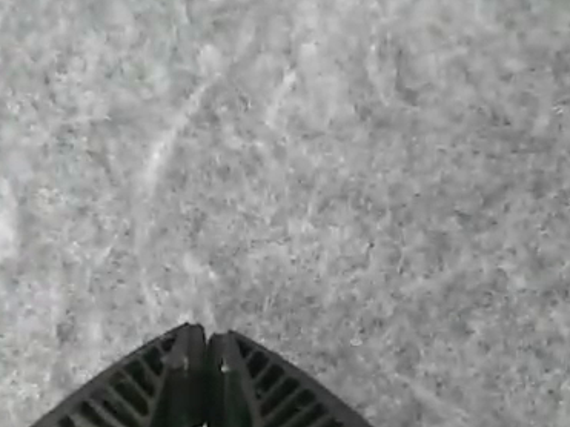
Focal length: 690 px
Operator: what is distance of point (495, 283) to the camera
Answer in cm. No need to be exact. Number only.
Robot: 15
Operator: Check if point (469, 354) is closer to camera than point (268, 364). Return a boolean.
Robot: False
Operator: Say how much deeper point (88, 102) sits than point (186, 331). Answer in cm. No need to be exact. Number only.
Robot: 2
Operator: What's the distance from my viewpoint to point (134, 260)? Answer in cm. No need to be exact. Number only.
Robot: 14
